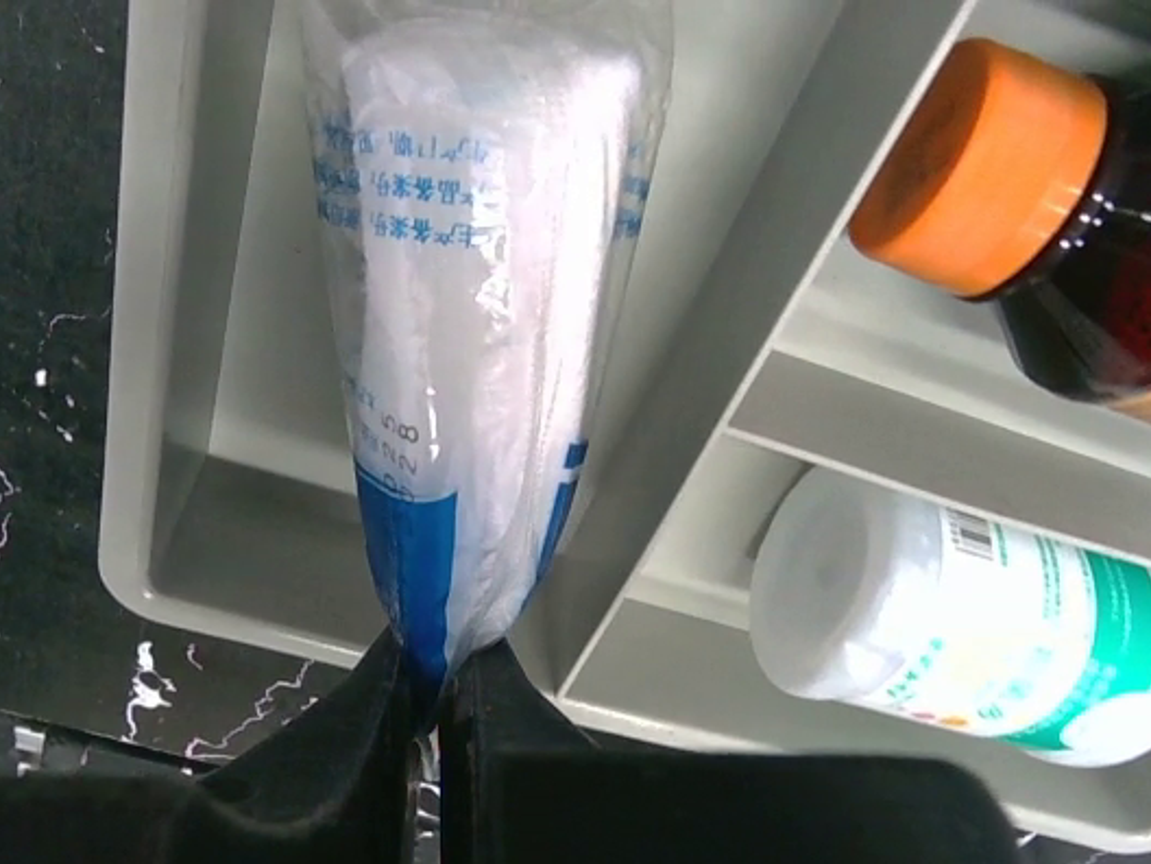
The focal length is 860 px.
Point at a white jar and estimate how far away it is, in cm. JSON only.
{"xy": [912, 609], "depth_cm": 13.7}
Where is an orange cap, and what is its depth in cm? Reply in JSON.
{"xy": [979, 184], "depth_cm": 10.3}
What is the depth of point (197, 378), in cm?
14.7
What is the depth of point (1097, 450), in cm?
16.6
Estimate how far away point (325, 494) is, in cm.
18.0
